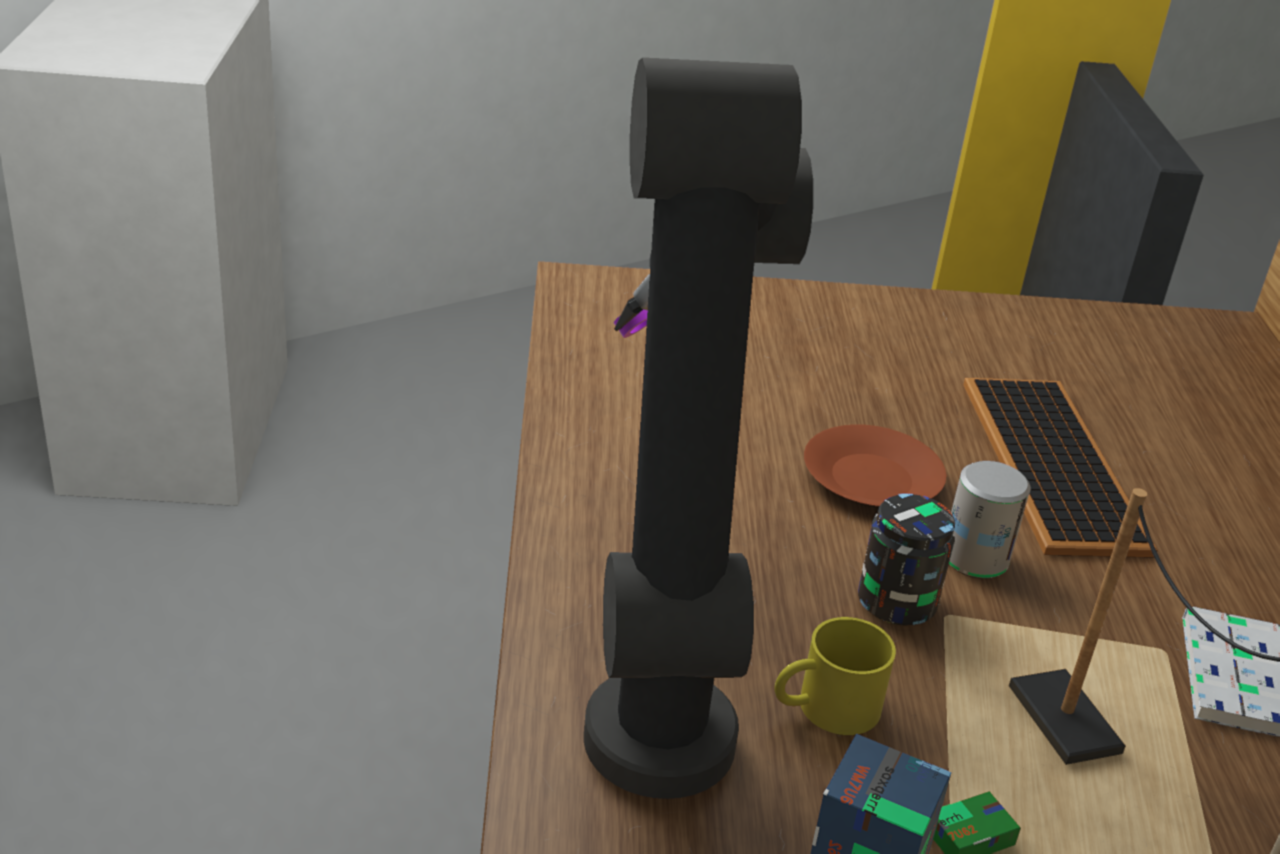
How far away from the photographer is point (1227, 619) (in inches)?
61.75

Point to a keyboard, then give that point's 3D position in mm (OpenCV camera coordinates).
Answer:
[1055,466], at (499, 47, 1786)

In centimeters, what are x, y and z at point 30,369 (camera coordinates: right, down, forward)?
(-137.1, -12.9, 334.9)

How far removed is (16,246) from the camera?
2777 mm

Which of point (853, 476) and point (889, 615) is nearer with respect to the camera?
point (889, 615)

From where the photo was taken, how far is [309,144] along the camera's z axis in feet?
11.325

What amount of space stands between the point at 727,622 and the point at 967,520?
1.470ft

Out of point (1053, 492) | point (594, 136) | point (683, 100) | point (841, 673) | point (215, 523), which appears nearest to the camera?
point (683, 100)

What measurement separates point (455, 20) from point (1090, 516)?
7.514 ft

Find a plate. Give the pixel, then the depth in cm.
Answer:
[873, 463], 178.1 cm

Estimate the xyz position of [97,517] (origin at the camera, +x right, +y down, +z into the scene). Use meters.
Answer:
(-1.111, 0.185, 3.047)

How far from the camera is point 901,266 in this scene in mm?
4329

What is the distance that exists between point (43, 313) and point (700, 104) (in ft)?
6.977

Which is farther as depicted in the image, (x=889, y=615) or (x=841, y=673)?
(x=889, y=615)

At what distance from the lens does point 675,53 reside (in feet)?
12.832

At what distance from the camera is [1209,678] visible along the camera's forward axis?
148.7 centimetres

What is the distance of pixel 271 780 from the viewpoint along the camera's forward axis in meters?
2.502

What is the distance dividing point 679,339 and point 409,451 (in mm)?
2245

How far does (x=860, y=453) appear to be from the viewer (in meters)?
1.797
